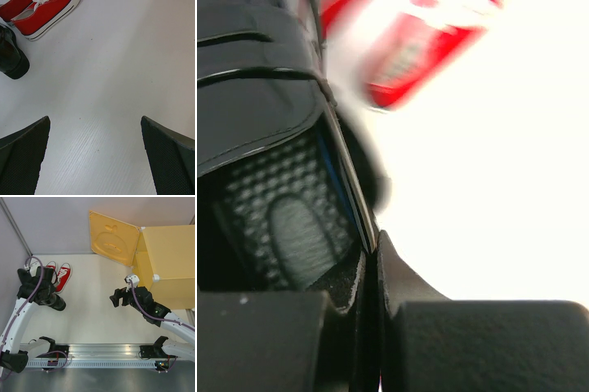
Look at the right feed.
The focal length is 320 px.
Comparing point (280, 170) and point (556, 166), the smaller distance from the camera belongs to point (280, 170).
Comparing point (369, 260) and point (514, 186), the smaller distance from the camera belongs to point (369, 260).
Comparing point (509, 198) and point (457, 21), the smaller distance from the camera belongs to point (457, 21).
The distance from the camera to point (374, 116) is 38.7 centimeters.
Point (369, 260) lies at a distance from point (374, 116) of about 30.5 centimeters.
